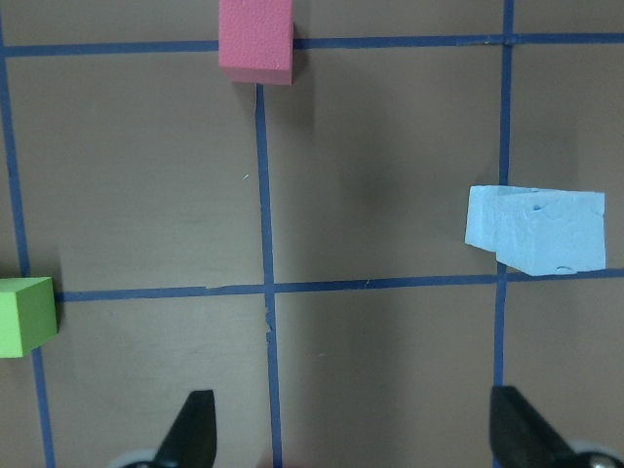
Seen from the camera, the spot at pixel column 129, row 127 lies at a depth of 43.9 centimetres.
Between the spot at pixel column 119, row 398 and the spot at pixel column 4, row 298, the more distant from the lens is the spot at pixel column 119, row 398.
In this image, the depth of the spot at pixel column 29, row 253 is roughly 45.1 centimetres.
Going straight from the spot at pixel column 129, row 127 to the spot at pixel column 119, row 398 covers 27.9 centimetres.
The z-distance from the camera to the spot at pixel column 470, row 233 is 45.6 centimetres.
